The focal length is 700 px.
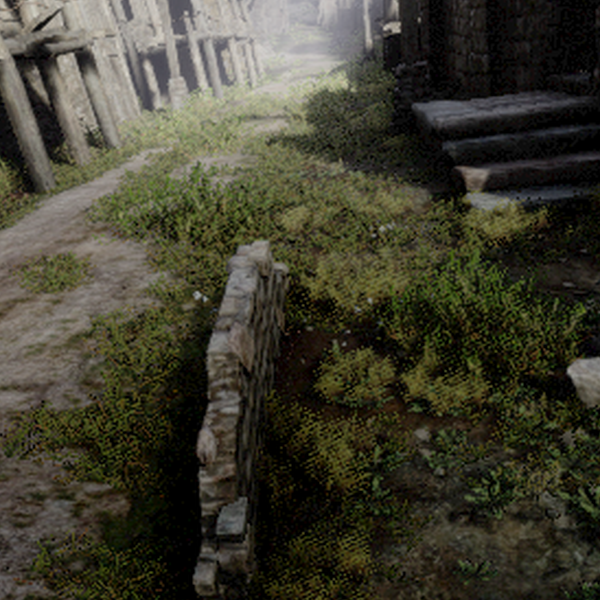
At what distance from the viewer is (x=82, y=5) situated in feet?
77.7

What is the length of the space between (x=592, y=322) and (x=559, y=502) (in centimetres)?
216

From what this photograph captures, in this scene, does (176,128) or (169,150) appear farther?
(176,128)

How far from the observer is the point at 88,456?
431cm

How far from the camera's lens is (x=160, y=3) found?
1012 inches

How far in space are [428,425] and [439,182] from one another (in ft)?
20.4

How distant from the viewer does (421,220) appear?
8667mm

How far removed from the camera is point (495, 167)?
29.3ft

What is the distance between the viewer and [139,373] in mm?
5527

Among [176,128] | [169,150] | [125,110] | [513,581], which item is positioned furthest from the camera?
[125,110]

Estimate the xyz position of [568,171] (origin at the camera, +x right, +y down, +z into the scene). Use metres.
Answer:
(3.26, -1.51, 8.87)

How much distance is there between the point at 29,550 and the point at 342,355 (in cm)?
265

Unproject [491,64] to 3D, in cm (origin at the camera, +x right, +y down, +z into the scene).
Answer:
(392, -475, 1514)

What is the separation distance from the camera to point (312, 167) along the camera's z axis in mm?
12438

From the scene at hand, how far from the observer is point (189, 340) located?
6.04 m

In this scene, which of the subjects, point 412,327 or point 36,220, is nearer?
point 412,327

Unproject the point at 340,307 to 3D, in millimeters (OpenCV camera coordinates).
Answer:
(360, 96, 6330)

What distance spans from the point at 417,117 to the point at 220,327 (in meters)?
9.09

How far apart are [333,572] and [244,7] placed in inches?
1694

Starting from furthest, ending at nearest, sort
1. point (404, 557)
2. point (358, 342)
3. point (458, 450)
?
point (358, 342)
point (458, 450)
point (404, 557)

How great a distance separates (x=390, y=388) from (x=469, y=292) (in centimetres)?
90

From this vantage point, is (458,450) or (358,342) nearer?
(458,450)

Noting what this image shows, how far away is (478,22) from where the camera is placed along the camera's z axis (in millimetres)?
15585
